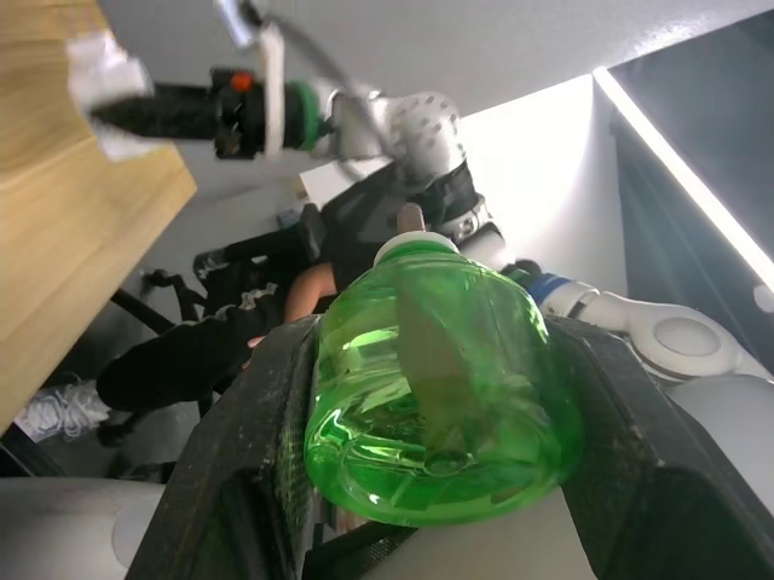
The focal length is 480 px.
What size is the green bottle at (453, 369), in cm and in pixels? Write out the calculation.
True size: about 4.5 cm
Endpoints: (431, 523), (469, 261)
Size in the image = sqrt((469 - 431)^2 + (523 - 261)^2) = 265 px
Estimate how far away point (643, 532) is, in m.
0.062
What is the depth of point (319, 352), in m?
0.083
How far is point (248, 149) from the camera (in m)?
0.346
